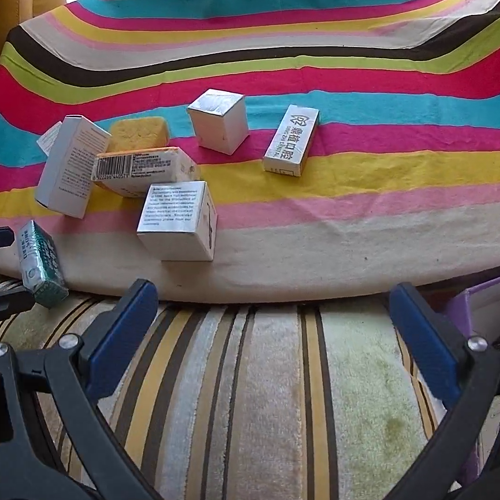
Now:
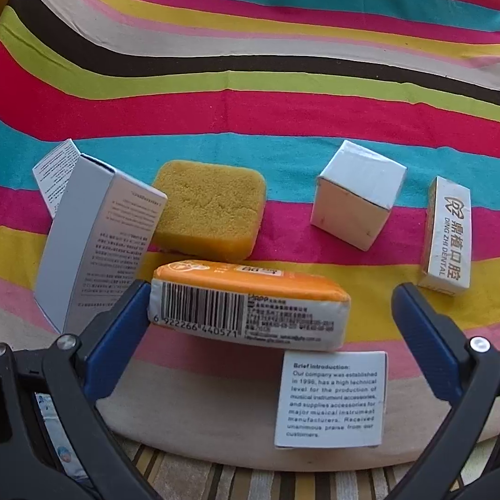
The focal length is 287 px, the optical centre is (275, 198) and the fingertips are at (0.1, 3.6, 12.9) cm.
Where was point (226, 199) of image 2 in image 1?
[142, 131]
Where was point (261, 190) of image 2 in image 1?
[161, 125]
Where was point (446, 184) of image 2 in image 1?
[296, 108]
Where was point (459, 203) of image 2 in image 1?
[304, 117]
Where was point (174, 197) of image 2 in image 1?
[116, 136]
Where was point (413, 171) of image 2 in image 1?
[281, 108]
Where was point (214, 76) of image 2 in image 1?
[155, 76]
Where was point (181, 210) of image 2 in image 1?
[119, 141]
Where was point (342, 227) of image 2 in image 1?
[211, 140]
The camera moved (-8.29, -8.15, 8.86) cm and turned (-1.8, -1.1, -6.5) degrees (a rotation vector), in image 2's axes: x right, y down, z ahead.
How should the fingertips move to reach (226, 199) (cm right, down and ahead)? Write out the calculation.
Match in image 1: (142, 131)
Lens distortion: too large to triangulate
Depth ≈ 14.9 cm
Right of the camera = (x − centre x) × depth / focal length = (226 − 275) × 14.9 / 287 = -2.5 cm
Down from the camera = (y − centre y) × depth / focal length = (199 − 198) × 14.9 / 287 = 0.1 cm
From the fingertips = (right, down, depth) − fingertips = (-2.5, 0.1, 14.9) − (0.1, 3.6, 12.9) = (-2.6, -3.5, 2.0) cm
Would the fingertips close on that exact spot? no
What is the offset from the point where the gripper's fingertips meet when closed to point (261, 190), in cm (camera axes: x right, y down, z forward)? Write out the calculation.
Match in image 1: (161, 125)
Lens distortion: too large to triangulate
Depth ≈ 15.4 cm
Right of the camera = (x − centre x) × depth / focal length = (261 − 275) × 15.4 / 287 = -0.8 cm
Down from the camera = (y − centre y) × depth / focal length = (190 − 198) × 15.4 / 287 = -0.4 cm
From the fingertips = (right, down, depth) − fingertips = (-0.8, -0.4, 15.4) − (0.1, 3.6, 12.9) = (-0.9, -4.0, 2.5) cm
Would the fingertips close on that exact spot? no
